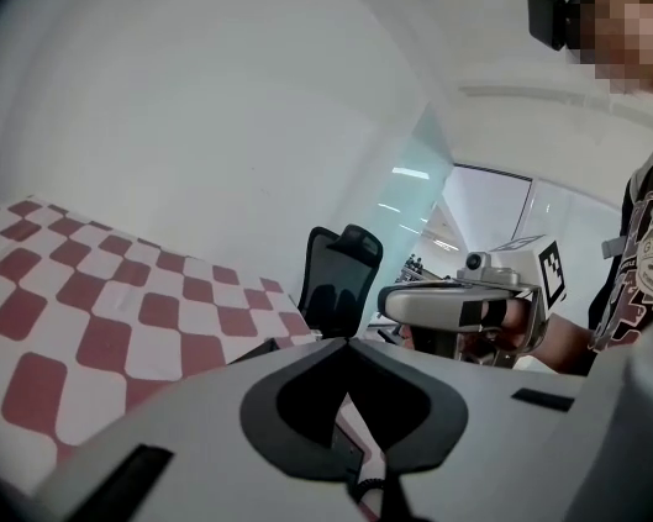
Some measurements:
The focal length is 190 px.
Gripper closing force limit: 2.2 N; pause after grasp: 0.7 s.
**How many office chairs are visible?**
One office chair

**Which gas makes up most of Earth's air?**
Nitrogen

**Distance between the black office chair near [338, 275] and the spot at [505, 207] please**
212.4 centimetres

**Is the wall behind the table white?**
Yes, the wall is plain white.

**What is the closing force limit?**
The gripper closing force limit is 2.2 N.

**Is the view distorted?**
Yes, the wide-angle lens bends and stretches the scene.

